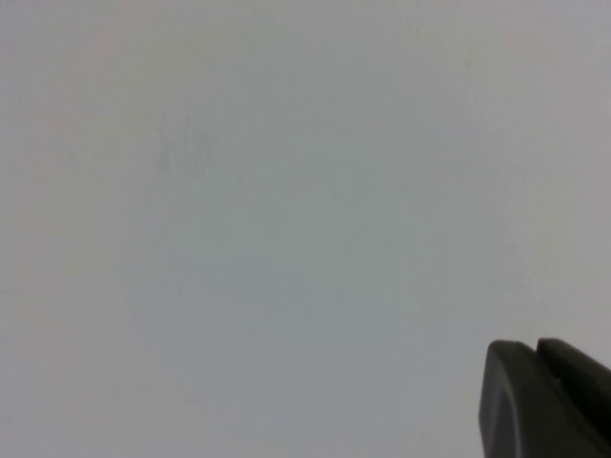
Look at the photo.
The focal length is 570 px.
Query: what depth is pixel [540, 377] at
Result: 3.6 in
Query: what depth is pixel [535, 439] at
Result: 3.0 in
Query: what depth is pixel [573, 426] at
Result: 3.1 in
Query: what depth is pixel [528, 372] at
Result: 3.7 in
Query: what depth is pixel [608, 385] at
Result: 3.5 in
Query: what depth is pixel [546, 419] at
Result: 3.2 in
